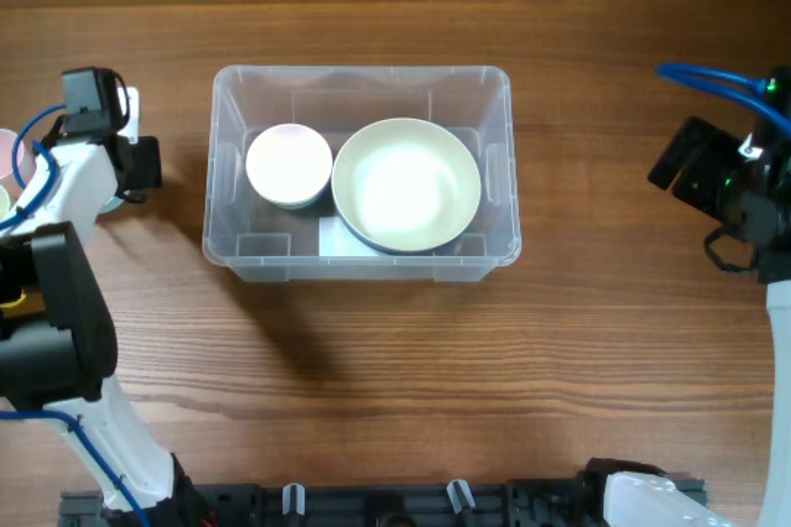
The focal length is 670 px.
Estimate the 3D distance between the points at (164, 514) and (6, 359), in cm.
26.6
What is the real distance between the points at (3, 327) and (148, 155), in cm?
39.8
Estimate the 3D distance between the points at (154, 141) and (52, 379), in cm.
42.9
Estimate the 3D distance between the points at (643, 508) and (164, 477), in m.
0.458
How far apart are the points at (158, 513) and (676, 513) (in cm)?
48.2
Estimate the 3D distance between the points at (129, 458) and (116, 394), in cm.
6.4
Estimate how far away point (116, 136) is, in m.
0.691
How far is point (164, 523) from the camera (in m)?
0.690
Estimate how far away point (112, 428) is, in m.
0.577
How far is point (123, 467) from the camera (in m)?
0.617
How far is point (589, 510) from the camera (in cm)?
72.0
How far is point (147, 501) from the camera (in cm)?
66.2
